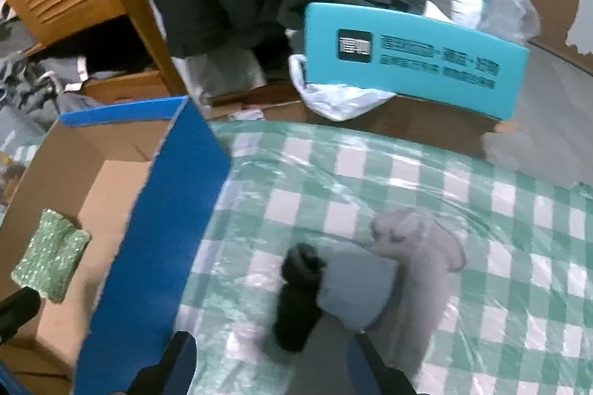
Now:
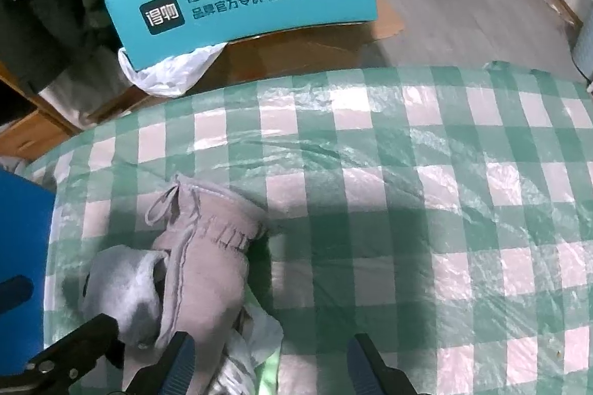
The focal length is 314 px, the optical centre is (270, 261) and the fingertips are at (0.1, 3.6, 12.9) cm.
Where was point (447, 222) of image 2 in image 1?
[541, 296]
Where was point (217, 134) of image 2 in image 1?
[410, 179]
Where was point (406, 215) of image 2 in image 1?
[519, 285]
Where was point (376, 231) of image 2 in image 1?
[501, 290]
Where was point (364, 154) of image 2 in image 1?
[505, 234]
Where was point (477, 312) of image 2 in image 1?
[545, 362]
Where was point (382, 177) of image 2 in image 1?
[511, 254]
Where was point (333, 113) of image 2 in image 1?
[492, 197]
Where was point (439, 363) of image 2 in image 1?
[517, 391]
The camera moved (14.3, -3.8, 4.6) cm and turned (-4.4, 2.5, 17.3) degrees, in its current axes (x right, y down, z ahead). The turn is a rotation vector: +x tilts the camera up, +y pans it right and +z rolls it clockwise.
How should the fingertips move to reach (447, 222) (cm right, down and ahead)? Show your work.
Match in image 1: (541, 296)
Lens distortion: too large to triangulate
Estimated depth ≈ 20.5 cm
Right of the camera ≈ 13.2 cm
Down from the camera ≈ -2.9 cm
Offset = (right, down, depth) − fingertips = (13.2, -2.9, 20.5) − (0.1, 3.6, 12.9) = (13.1, -6.5, 7.6) cm
If I closed now, would that point be between the fingertips? no
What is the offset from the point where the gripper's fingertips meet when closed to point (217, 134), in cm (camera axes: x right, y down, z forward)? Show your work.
Match in image 1: (410, 179)
Lens distortion: too large to triangulate
Estimated depth ≈ 24.9 cm
Right of the camera ≈ -4.5 cm
Down from the camera ≈ -10.8 cm
Offset = (right, down, depth) − fingertips = (-4.5, -10.8, 24.9) − (0.1, 3.6, 12.9) = (-4.6, -14.4, 12.0) cm
If I closed now, would that point be between the fingertips? no
